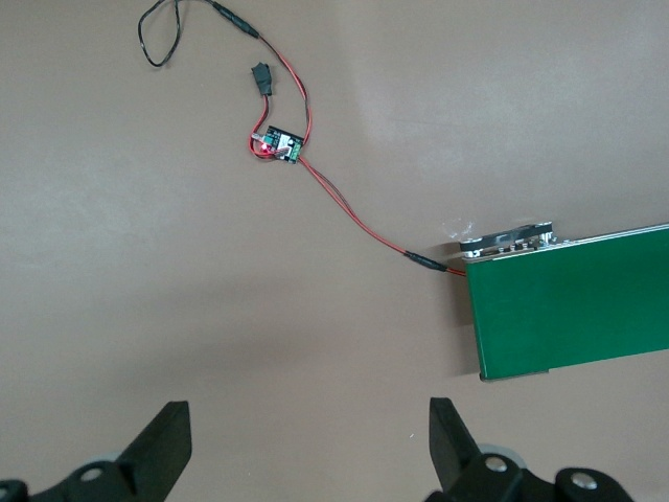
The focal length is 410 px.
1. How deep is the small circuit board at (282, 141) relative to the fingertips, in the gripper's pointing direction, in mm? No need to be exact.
376 mm
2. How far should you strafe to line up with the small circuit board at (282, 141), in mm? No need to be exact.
Left 61 mm
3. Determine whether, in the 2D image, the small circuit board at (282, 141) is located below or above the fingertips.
Above
